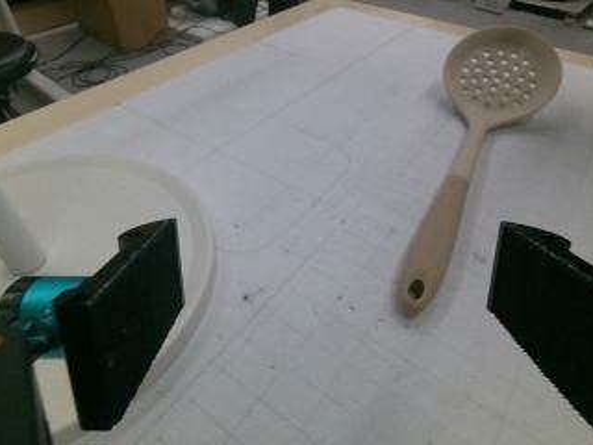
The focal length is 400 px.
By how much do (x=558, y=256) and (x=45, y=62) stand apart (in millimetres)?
2380

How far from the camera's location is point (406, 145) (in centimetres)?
34.2

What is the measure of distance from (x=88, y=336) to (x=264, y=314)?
0.16 meters

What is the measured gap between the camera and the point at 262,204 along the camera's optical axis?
0.28 metres

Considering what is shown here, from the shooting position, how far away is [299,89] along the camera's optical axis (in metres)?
0.41

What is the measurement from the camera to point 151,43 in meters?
2.10

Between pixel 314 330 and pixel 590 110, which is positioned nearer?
pixel 314 330

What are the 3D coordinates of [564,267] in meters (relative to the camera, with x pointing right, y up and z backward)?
(0.050, -0.008, -0.074)

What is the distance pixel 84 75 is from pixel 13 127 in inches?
70.05

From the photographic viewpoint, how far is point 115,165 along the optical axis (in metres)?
0.29

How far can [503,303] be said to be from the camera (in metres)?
0.10

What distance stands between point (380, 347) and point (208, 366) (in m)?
0.09

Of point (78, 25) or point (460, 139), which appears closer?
point (460, 139)

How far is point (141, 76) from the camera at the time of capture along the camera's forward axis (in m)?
0.42

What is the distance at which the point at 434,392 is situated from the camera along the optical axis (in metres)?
0.19

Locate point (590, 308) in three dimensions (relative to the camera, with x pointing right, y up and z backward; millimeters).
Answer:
(50, -15, -68)

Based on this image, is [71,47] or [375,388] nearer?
[375,388]

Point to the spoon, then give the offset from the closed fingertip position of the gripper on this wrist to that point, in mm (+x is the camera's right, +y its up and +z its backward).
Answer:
(467, 156), offset (129, 61, -211)
